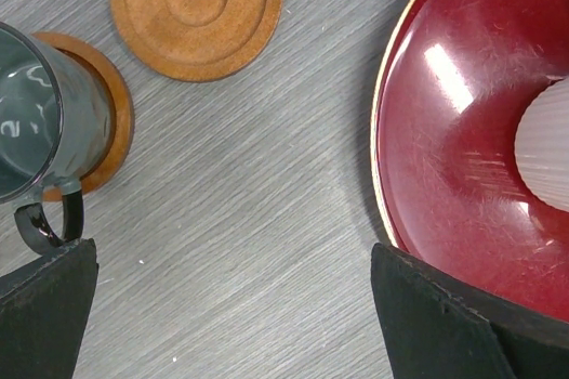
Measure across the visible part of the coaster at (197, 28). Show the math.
True size: about 10.6 cm
Opposite edges: (111, 6), (280, 6)
Size in pixels = 280 - 111 = 169 px
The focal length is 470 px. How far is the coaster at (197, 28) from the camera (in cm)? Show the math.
Depth = focal length * true size / size in pixels = 470 * 10.6 / 169 = 29.5 cm
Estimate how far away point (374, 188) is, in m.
0.283
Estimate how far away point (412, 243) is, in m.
0.303
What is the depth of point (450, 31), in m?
0.291
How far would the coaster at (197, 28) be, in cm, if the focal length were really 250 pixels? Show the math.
Depth = focal length * true size / size in pixels = 250 * 10.6 / 169 = 15.7 cm
